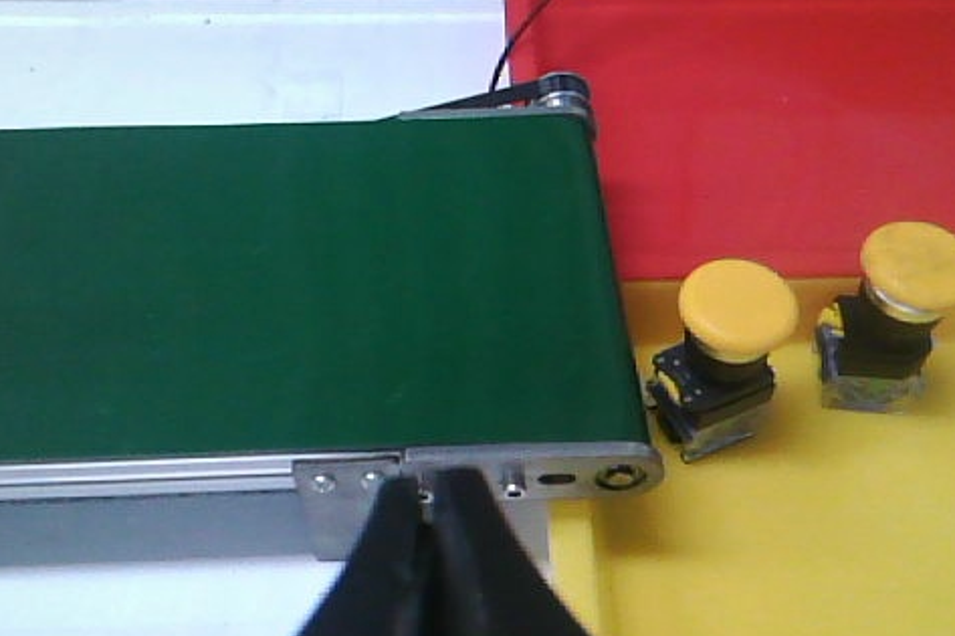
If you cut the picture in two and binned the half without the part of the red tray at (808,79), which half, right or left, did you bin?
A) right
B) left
B)
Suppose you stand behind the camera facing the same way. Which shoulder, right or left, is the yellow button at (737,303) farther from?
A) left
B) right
A)
